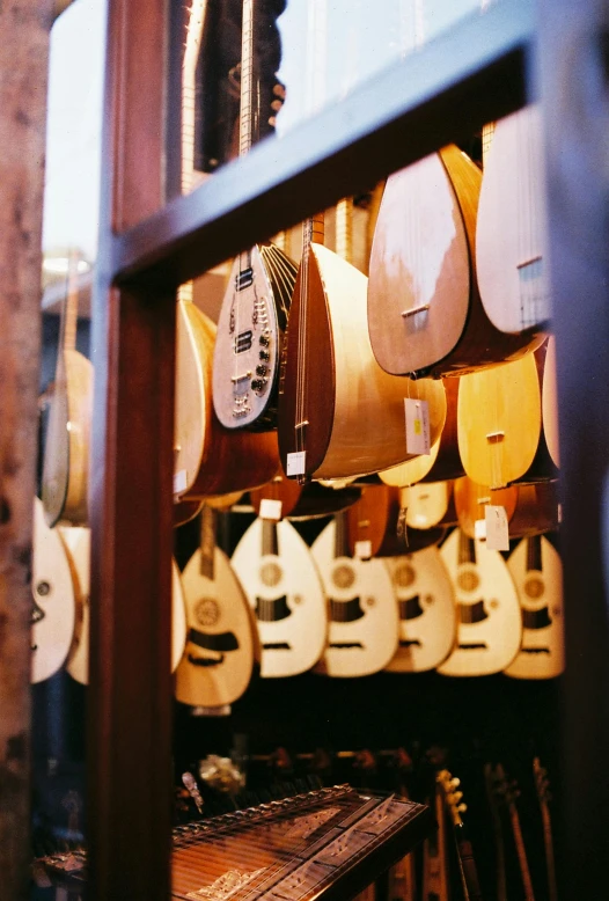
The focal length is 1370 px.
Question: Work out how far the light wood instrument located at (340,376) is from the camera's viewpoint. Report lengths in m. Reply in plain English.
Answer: Roughly 2.42 m from the viewpoint.

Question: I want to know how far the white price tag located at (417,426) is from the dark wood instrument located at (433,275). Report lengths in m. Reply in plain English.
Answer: Best guess: 0.29 m.

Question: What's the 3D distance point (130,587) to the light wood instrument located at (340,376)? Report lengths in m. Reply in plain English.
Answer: approx 0.74 m

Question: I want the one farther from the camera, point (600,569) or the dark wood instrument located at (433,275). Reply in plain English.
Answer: My answer is the dark wood instrument located at (433,275).

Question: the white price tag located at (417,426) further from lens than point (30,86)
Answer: Yes.

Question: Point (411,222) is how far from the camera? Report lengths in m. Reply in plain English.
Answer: About 2.27 m from the camera.

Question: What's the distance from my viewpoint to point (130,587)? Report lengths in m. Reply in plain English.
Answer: 1.82 m from the camera.

